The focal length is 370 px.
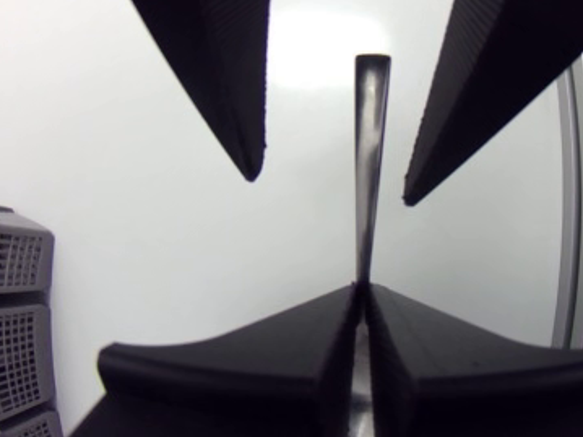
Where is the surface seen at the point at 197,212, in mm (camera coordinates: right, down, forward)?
(-63, -4, 240)

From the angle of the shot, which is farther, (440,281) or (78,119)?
(78,119)

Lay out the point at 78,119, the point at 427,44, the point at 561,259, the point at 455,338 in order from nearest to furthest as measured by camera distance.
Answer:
the point at 455,338 < the point at 561,259 < the point at 427,44 < the point at 78,119

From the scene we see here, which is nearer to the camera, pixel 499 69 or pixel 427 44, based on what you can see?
pixel 499 69

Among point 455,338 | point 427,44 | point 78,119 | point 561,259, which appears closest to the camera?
point 455,338

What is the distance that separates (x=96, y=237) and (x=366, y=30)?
250 millimetres

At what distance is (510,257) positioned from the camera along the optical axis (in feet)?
0.663

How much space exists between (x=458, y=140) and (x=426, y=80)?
6.76 inches

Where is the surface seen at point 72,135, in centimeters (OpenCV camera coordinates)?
(-19.0, -6.5, 26.8)

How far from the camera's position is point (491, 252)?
20.5 centimetres

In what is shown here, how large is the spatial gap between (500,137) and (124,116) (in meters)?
0.275

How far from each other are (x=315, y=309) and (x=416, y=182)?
0.140 feet

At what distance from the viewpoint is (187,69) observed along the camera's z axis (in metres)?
0.076

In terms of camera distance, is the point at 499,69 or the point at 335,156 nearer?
the point at 499,69

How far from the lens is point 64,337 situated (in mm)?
256

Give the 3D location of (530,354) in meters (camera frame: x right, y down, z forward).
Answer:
(0.032, 0.020, 0.041)

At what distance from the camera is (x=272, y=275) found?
22.8 centimetres

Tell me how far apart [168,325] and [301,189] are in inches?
5.16

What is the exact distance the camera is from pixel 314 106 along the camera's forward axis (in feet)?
0.762

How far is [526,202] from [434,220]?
66 millimetres

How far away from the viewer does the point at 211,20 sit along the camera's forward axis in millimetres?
64

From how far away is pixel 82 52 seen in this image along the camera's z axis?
0.909 feet

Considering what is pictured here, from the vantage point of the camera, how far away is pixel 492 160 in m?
0.209
